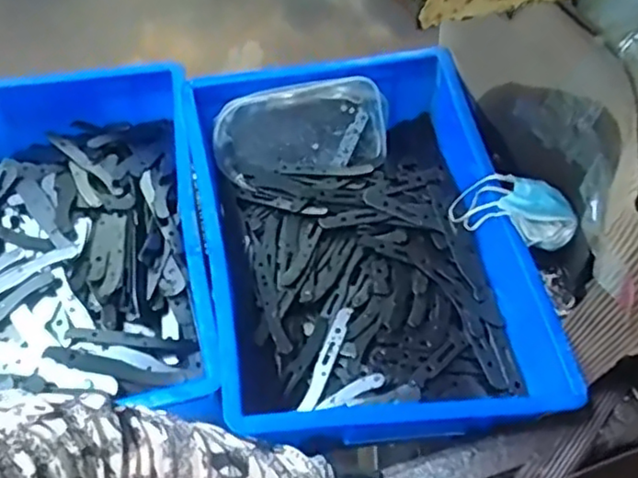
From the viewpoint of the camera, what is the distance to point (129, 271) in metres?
0.622

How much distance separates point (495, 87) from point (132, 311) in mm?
420

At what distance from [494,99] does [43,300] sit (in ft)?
1.595

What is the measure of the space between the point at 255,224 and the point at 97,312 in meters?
0.186

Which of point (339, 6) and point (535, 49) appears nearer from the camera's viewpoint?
point (535, 49)

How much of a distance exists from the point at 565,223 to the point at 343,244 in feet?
0.742

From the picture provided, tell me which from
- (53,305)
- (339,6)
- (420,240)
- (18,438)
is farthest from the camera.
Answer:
(339,6)

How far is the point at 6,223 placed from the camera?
2.091 feet

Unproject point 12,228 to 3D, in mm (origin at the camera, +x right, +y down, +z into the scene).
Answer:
(-310, -11, 640)

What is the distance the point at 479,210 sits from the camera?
0.625 m

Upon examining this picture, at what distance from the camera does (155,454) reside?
10.69 inches

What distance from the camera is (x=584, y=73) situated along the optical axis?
486mm

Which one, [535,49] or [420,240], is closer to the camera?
[535,49]

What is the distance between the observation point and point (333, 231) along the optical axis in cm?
69.3

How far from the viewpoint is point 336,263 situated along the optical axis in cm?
67.5

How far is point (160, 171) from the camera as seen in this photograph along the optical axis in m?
0.700

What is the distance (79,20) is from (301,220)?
1585mm

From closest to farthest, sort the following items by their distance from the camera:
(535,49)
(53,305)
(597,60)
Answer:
(597,60)
(535,49)
(53,305)

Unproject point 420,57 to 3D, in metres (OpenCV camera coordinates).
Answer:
(0.115, -0.205, 0.713)

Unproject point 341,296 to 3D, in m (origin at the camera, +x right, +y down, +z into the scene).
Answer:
(0.023, 0.060, 0.658)

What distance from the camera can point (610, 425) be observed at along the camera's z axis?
1.902ft

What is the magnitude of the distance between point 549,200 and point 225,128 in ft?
1.163

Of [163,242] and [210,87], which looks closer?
[163,242]
